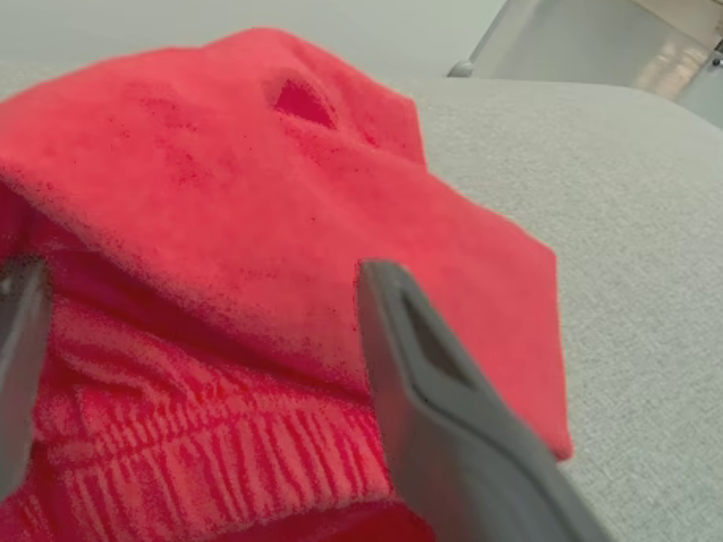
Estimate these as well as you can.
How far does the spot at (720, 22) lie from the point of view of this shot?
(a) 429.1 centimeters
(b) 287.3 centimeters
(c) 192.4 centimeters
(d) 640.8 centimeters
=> (a)
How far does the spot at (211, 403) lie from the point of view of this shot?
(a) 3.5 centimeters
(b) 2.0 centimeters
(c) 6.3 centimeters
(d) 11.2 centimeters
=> (d)
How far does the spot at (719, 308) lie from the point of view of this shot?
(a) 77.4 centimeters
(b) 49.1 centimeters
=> (b)
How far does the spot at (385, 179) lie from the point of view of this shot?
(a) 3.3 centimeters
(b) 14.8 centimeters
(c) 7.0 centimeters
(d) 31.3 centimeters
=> (b)
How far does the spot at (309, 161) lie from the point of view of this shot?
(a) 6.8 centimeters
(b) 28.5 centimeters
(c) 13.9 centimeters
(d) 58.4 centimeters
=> (c)
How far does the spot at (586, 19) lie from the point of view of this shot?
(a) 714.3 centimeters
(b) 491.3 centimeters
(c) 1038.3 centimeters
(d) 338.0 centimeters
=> (d)
